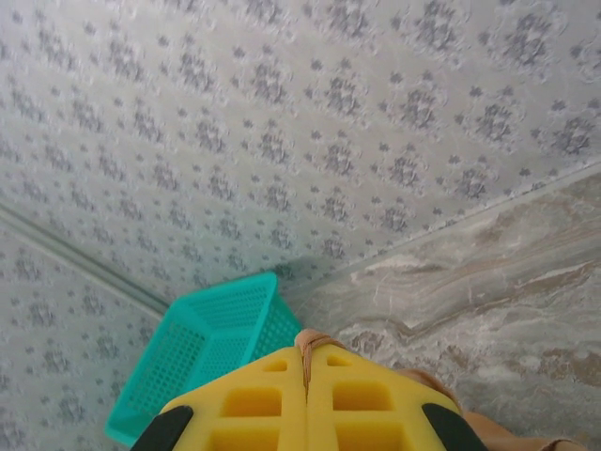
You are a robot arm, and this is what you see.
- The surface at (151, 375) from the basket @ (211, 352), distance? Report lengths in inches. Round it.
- ~4 inches
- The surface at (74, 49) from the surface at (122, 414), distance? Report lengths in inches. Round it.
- ~22 inches
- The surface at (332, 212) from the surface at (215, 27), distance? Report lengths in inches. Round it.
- ~11 inches
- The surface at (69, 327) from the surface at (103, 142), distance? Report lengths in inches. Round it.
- ~14 inches
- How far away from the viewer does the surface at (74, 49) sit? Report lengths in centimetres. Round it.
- ~43 centimetres
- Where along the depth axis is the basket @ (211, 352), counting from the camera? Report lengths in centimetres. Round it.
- ~72 centimetres
